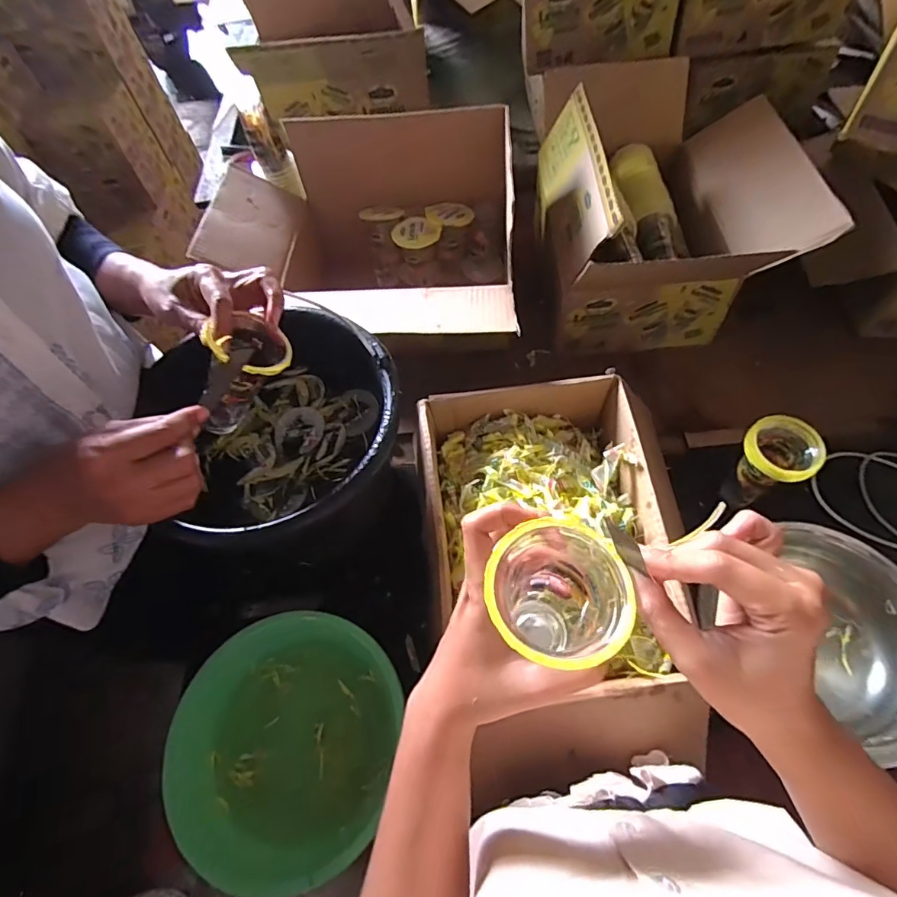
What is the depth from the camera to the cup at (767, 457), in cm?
57.9
